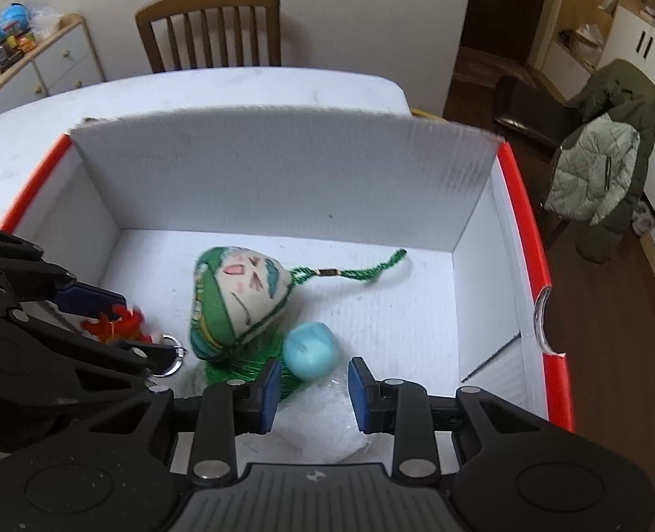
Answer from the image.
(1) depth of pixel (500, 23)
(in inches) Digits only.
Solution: 76.5
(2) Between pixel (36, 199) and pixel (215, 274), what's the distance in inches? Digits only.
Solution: 5.1
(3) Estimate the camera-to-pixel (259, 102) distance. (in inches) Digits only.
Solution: 14.5
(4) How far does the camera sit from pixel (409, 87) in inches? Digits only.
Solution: 43.0
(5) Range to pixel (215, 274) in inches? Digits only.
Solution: 7.7
